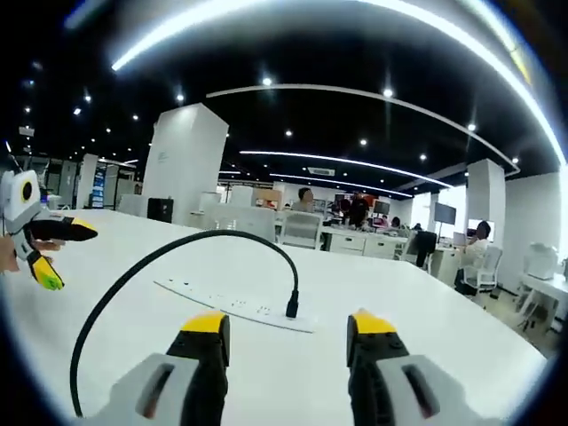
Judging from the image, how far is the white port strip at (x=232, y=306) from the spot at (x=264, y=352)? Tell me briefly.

roughly 11.0 cm

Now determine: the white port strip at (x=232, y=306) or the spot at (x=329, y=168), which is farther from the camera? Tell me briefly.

The spot at (x=329, y=168), I'd say.

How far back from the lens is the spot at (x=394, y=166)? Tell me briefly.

That's 454.0 cm.

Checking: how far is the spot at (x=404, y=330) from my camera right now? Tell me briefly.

Around 22.7 cm.

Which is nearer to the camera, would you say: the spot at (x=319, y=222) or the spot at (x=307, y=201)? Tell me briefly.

The nearer one is the spot at (x=319, y=222).

